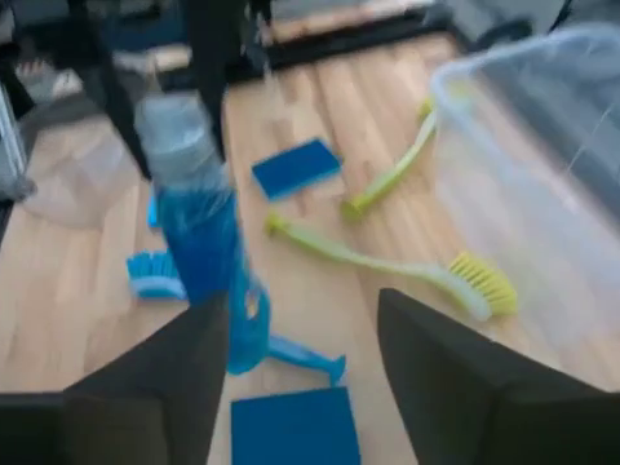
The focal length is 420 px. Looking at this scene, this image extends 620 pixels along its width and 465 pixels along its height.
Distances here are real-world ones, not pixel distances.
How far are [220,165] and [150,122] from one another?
0.120 ft

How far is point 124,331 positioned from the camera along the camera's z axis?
1.411ft

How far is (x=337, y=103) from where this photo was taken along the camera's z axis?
64.0 centimetres

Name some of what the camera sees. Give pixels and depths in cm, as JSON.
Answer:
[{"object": "bottle", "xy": [202, 221], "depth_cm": 19.2}]

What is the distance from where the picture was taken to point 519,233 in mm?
372

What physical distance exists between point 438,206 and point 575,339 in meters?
0.186

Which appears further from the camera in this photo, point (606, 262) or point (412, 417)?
point (606, 262)

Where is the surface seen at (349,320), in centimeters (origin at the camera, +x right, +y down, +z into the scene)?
(3.8, 8.7, 41.8)

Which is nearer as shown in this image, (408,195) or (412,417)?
(412,417)

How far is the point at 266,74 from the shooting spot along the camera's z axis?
2.296 feet

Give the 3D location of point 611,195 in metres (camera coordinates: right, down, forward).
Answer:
(0.311, -0.038, 0.466)

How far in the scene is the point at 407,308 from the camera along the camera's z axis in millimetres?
94

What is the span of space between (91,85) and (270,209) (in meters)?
0.350

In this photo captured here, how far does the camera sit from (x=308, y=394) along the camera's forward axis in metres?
0.365

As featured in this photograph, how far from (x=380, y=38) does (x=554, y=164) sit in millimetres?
362

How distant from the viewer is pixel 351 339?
0.407m

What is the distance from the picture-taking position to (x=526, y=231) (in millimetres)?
359

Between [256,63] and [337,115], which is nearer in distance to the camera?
[337,115]
